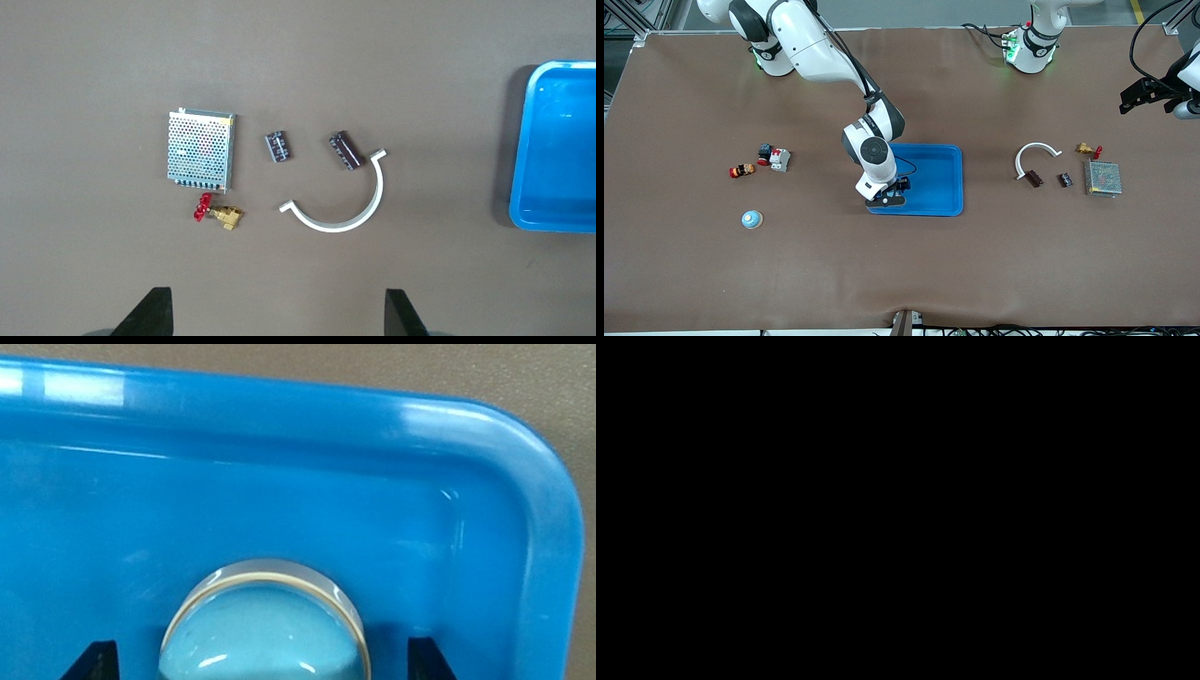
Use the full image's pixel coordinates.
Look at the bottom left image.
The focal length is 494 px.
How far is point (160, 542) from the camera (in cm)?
15.5
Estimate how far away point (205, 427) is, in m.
0.12
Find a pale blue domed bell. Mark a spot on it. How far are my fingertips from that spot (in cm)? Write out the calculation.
Where the fingertips would meet: at (262, 647), depth ≈ 16.4 cm
Pale blue domed bell: at (264, 669), depth ≈ 12.2 cm
Ahead = object depth - fingertip depth = 12.2 - 16.4 = -4.2 cm
Right of the fingertips ≈ 0.3 cm
Down from the fingertips ≈ -1.0 cm
Distance = sqrt(ahead^2 + right^2 + down^2) = sqrt((-4.2)^2 + 0.3^2 + (-1.0)^2) = 4.3 cm
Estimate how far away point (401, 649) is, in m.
0.15
